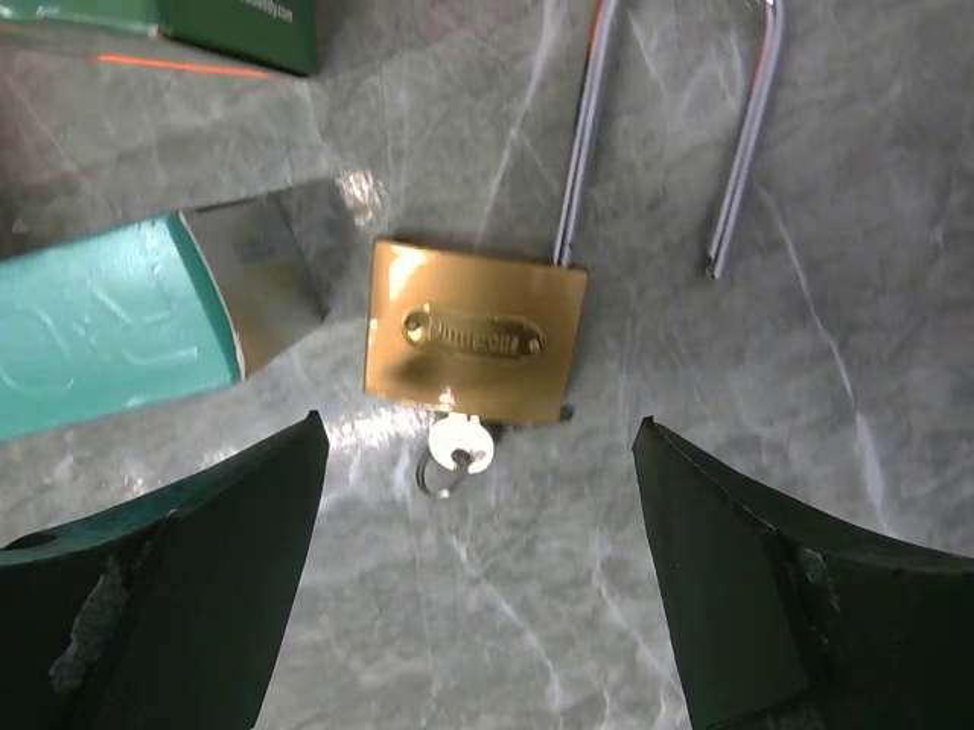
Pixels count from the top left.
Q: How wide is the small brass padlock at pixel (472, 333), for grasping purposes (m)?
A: It's about 0.055m across.
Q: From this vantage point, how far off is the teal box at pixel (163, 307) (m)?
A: Maybe 0.130m.
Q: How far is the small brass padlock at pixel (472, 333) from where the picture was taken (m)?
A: It's roughly 0.159m from the lens.
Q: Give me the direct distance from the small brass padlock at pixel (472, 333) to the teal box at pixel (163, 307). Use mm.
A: They're about 72mm apart.
